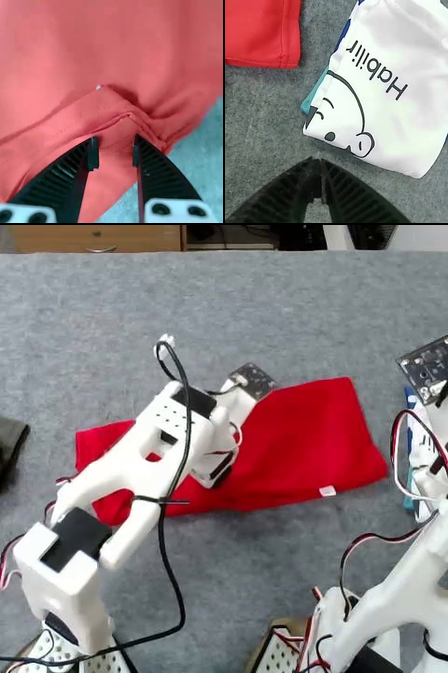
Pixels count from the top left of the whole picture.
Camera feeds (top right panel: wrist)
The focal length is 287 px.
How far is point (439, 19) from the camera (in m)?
0.248
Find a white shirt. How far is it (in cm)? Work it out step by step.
Position in the image: (420, 37)
Edge pixels: (361, 158), (442, 3)
Span in the image = √((442 - 361)² + (158 - 3)²) = 175 px
True span ≈ 15.9 cm
Depth = focal length · true span / span in the image = 287 · 15.9 / 175 = 26.1 cm
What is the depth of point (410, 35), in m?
0.256
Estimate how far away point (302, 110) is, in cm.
28.8
